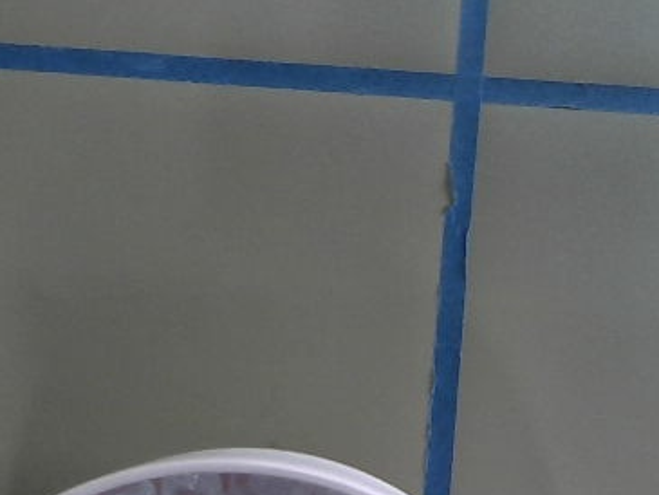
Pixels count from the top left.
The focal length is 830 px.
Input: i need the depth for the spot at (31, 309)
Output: 12.9 inches.
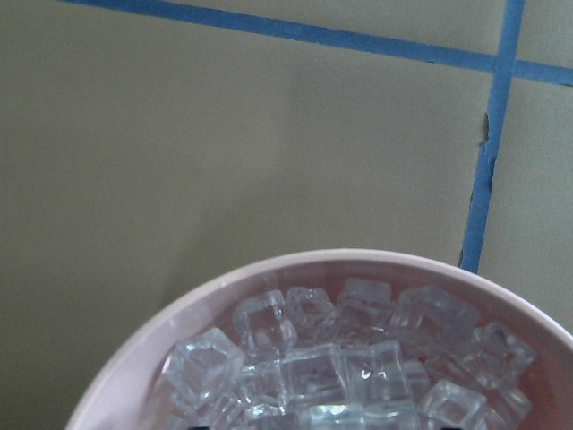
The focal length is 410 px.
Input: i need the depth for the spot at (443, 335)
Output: 6.4 inches.
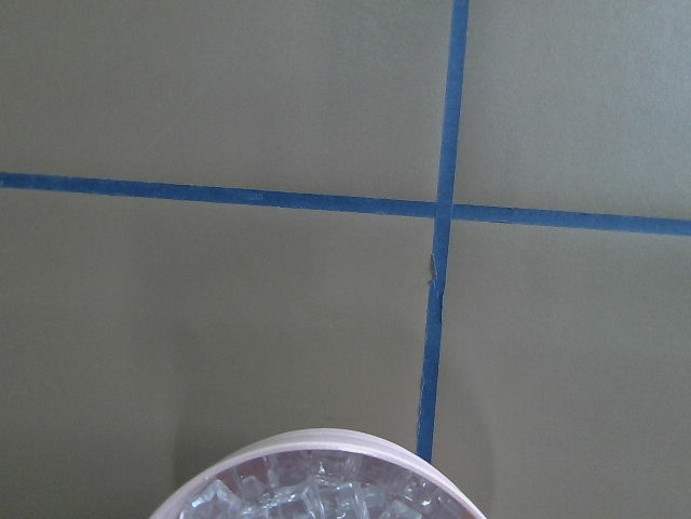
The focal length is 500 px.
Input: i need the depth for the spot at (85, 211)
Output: 12.8 inches.
